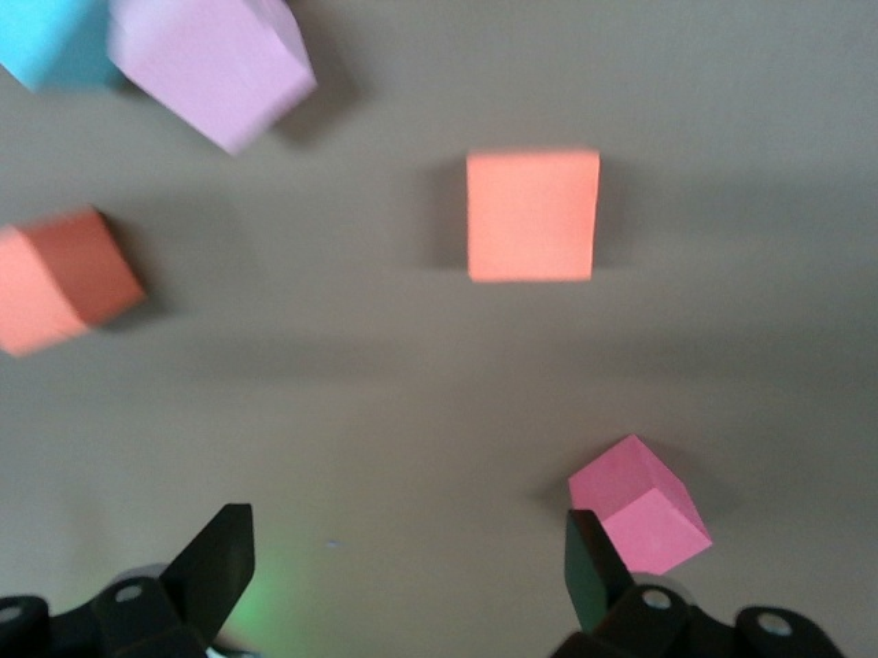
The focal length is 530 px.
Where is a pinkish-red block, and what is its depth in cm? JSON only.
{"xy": [645, 507], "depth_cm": 31.9}
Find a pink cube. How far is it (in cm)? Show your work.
Pixel: (227, 65)
Opposite edges: (128, 76), (313, 76)
Apparent span = 313 − 128 = 185 px
Physical span ≈ 8.0 cm
Distance from the camera = focal length × physical span / apparent span = 530 × 8.0 / 185 = 22.9 cm
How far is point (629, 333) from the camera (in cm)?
34.0
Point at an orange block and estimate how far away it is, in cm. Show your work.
Pixel: (531, 199)
Opposite edges: (533, 152), (533, 280)
Apparent span = 280 − 152 = 128 px
Physical span ≈ 6.1 cm
Distance from the camera = focal length × physical span / apparent span = 530 × 6.1 / 128 = 25.3 cm
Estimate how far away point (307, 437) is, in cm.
39.4
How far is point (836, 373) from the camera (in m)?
0.339
